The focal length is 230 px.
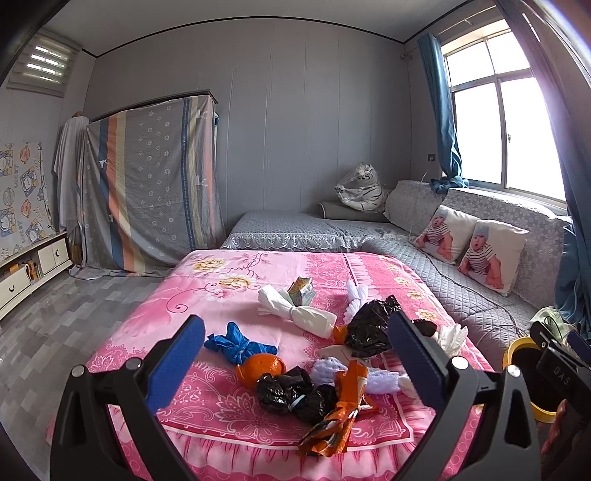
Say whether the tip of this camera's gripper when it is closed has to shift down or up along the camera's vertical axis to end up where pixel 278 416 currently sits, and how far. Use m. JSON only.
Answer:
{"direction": "down", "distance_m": 0.165}

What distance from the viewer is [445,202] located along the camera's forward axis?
1.49 m

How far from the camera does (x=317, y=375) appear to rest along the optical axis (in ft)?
0.85

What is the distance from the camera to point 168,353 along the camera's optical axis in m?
0.07

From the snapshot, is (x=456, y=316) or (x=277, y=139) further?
(x=277, y=139)

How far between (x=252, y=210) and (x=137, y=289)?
1.42m

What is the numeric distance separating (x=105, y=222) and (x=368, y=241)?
244.0cm

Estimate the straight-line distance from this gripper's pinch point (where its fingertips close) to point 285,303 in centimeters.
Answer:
31.0

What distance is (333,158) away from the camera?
7.623 feet

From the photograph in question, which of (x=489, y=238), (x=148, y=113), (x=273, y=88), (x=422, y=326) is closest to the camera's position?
(x=422, y=326)

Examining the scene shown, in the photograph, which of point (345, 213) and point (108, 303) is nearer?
point (108, 303)

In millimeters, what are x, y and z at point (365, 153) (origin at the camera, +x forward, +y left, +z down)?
(2341, -794, -1116)

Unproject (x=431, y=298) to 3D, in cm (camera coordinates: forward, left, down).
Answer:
(52.1, -36.4, 12.5)

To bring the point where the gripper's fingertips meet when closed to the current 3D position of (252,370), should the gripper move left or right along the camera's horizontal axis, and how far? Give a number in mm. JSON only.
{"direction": "left", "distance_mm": 57}

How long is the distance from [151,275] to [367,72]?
328.3cm

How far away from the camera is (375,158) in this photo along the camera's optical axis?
7.765 feet

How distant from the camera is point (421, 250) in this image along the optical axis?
1.36m

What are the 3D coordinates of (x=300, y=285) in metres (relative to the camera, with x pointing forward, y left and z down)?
(0.471, -0.010, 0.070)

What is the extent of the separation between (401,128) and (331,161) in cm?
104.9

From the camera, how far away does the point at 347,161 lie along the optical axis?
2.35 metres

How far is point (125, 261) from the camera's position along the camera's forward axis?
1813mm

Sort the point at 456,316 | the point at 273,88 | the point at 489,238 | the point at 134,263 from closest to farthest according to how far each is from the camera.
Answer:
the point at 456,316 → the point at 489,238 → the point at 134,263 → the point at 273,88

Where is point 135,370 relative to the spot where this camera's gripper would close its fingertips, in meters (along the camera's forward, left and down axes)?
(-0.073, 0.057, 0.007)

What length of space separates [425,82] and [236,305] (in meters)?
2.96

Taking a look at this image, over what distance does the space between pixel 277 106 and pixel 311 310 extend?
236.0 cm

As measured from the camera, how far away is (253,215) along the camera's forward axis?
2.16 meters

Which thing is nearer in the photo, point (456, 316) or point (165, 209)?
point (456, 316)
